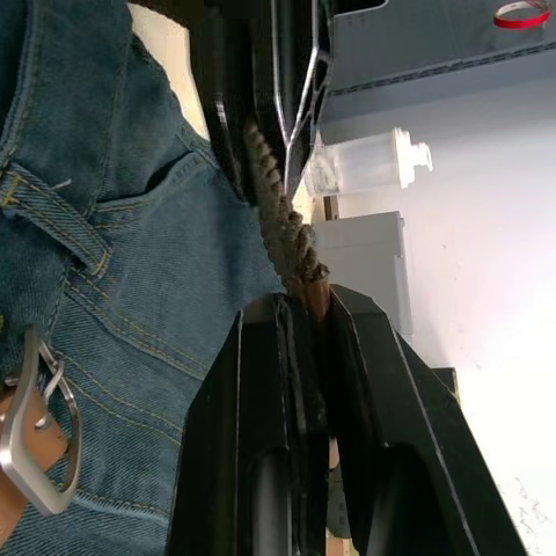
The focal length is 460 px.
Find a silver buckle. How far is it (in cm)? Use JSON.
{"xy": [19, 463], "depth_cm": 11.2}
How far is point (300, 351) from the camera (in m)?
0.07
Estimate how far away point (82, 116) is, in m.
0.17
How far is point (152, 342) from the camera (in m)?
0.22
